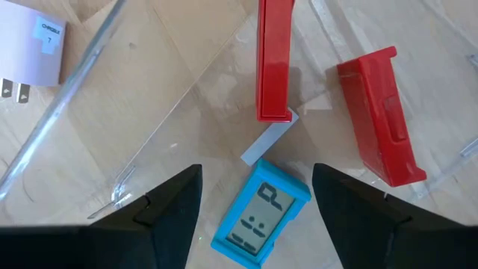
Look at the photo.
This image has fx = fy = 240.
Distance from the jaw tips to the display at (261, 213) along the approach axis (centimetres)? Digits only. 2.0
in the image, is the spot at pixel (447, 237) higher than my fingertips no
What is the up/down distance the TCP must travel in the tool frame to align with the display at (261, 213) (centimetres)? down by 3.8
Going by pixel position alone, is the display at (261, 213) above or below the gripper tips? below
